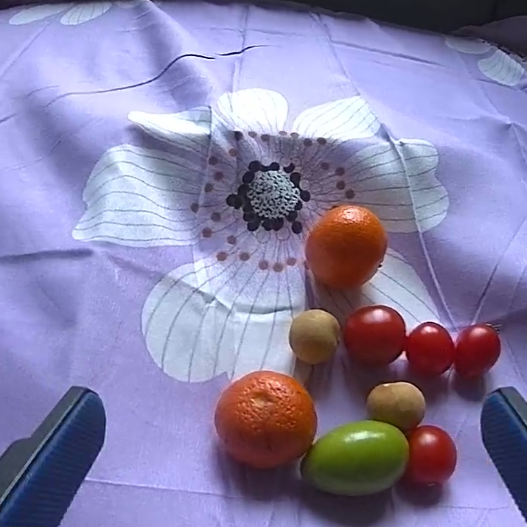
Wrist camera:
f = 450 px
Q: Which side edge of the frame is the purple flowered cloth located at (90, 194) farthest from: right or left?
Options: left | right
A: right
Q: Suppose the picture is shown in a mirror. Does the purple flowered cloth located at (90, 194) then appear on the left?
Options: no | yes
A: no
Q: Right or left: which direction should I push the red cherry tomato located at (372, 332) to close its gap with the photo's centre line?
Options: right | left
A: left
